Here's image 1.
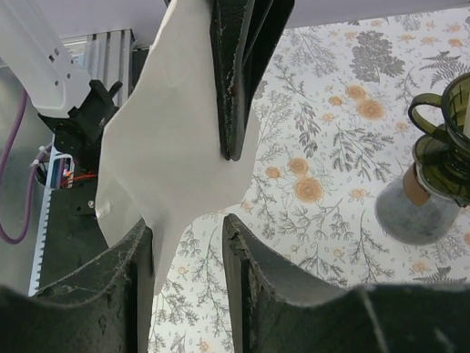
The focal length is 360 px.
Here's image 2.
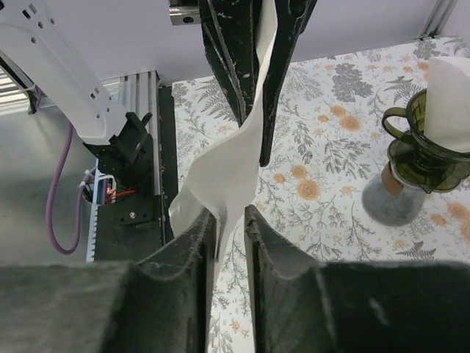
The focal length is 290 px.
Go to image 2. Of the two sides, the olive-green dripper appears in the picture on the right.
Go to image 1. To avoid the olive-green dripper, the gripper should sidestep left.
